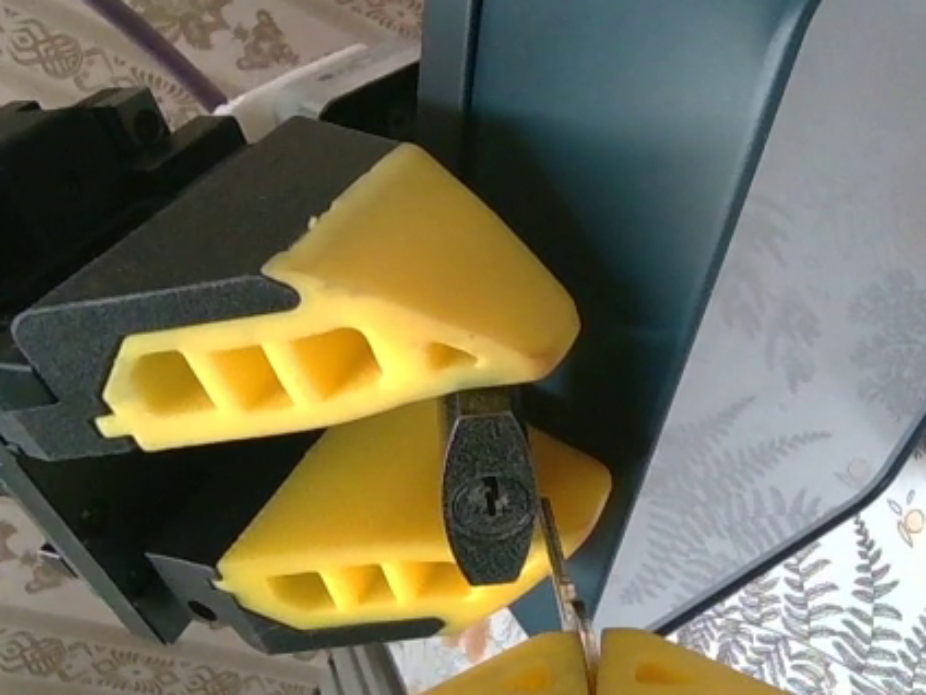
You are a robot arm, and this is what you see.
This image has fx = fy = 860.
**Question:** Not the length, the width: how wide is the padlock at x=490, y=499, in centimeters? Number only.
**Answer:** 1.3

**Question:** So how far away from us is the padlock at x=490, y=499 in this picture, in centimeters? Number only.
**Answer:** 11.8

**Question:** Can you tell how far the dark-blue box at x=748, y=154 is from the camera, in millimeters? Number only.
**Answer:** 103

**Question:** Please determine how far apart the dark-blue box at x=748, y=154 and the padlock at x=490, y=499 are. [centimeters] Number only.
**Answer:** 5.7

